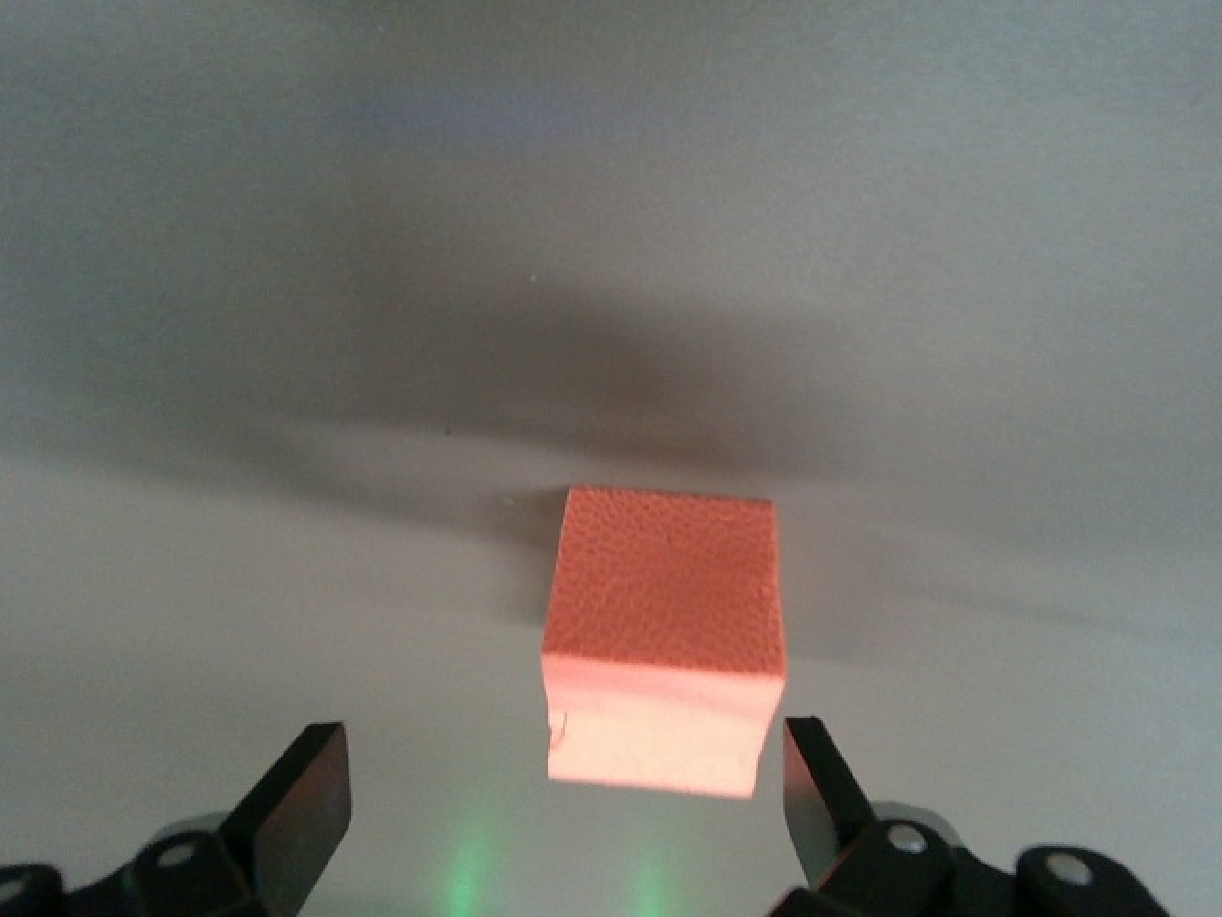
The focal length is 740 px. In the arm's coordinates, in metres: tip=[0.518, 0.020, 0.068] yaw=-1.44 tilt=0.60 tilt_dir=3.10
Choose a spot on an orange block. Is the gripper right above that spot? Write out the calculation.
Orange block: at (667, 635)
Where the gripper would land: (576, 670)
Gap right in the picture ≈ 0.021 m
Gap up in the picture ≈ 0.003 m
Picture right, in the arm's axes = (cos(yaw), sin(yaw)) = (cos(-1.44), sin(-1.44)) = (0.130, -0.991)
Picture up, in the arm's axes = (-sin(yaw), cos(yaw)) = (0.991, 0.130)
Move = gap right * picture right + gap up * picture up = 0.021 * (0.130, -0.991) + 0.003 * (0.991, 0.130) = (0.006, -0.020) m
Goal = tip + move = (0.518, 0.020) + (0.006, -0.020) = (0.524, 0.000) m
Length of the move = sqrt(0.006^2 + (-0.020)^2) = 0.021 m
Lined up (within 0.02 m)? 0.021 >= 0.02, so no
